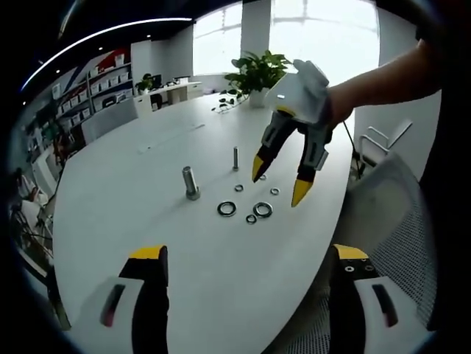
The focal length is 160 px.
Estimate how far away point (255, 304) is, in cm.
15.4
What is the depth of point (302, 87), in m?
0.139
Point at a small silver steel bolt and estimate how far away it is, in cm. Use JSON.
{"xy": [193, 195], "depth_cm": 28.9}
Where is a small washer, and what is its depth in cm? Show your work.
Pixel: (223, 204)
Endpoints: (217, 208), (236, 208)
Apparent size = 236 - 217 = 19 px
Physical size ≈ 3.5 cm
Distance = focal length * physical size / apparent size = 160 * 3.5 / 19 = 29.5 cm
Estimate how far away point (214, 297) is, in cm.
16.0
